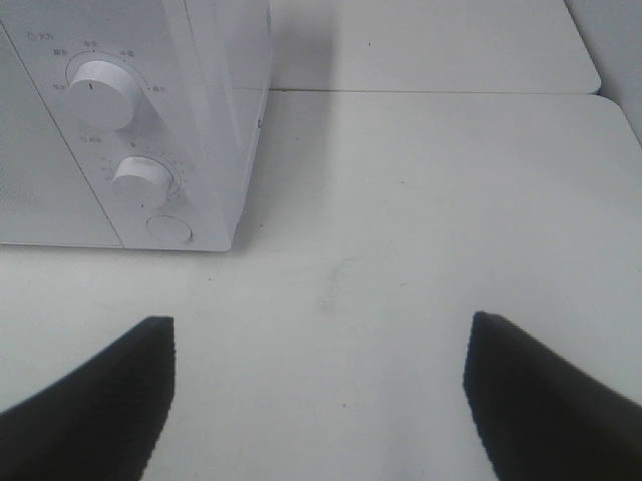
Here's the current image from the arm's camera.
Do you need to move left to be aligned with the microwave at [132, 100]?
Yes.
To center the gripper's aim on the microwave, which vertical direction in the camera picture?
Up.
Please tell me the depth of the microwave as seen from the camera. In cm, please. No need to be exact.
29 cm.
